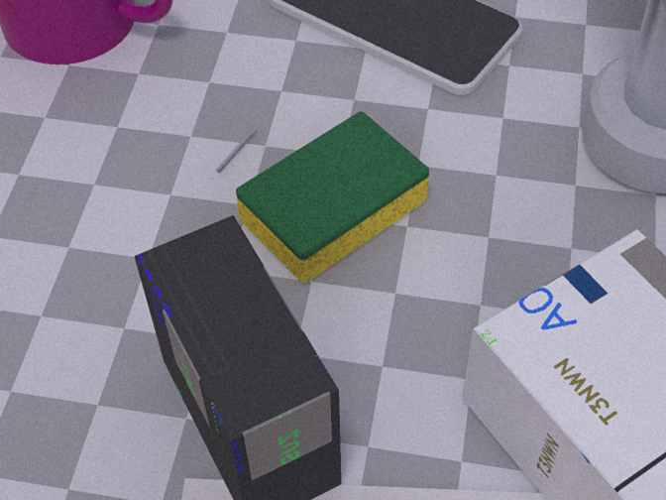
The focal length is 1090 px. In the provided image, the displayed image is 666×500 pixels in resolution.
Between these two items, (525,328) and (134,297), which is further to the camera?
(134,297)

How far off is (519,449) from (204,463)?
14.2 cm

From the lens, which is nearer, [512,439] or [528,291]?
[512,439]

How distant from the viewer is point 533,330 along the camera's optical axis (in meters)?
0.458

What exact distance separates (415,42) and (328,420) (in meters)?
0.291

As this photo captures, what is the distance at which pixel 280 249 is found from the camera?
54.8 cm

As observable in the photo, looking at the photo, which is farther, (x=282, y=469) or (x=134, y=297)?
(x=134, y=297)

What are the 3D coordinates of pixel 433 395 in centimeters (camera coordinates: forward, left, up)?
(51.3, -4.8, -6.9)

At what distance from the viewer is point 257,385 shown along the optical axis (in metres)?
0.416

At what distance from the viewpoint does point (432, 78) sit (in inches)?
24.79

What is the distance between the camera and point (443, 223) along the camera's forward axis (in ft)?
1.882

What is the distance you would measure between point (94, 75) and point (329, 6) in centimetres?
14.7

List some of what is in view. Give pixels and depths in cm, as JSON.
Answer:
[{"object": "sponge", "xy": [332, 195], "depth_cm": 55.2}, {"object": "box", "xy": [243, 365], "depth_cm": 42.1}]

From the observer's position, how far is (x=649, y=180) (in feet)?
1.876

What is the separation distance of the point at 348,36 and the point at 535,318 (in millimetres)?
257

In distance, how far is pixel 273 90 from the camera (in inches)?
24.93

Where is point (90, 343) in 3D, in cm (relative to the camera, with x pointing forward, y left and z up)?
(53.4, 11.9, -4.6)

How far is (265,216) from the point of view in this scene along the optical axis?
0.545 metres
